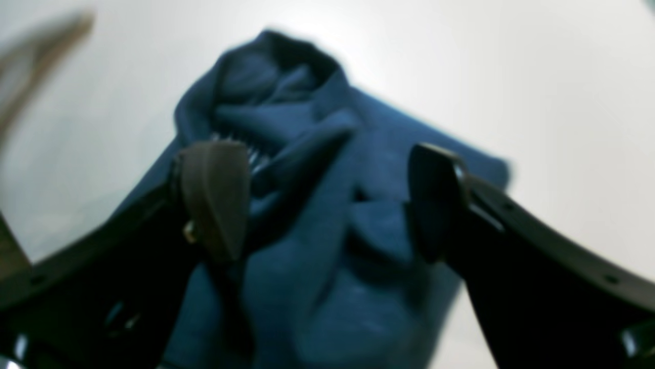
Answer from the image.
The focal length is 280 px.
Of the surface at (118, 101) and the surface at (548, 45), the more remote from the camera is the surface at (548, 45).
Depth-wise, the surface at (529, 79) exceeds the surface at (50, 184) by 2.5 inches.
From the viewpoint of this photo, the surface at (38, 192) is 6.8 inches away.
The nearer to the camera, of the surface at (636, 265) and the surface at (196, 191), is the surface at (196, 191).
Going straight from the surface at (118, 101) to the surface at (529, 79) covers 12.6 inches.
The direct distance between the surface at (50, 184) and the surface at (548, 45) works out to 15.7 inches.
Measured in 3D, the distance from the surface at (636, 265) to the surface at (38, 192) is 16.9 inches.
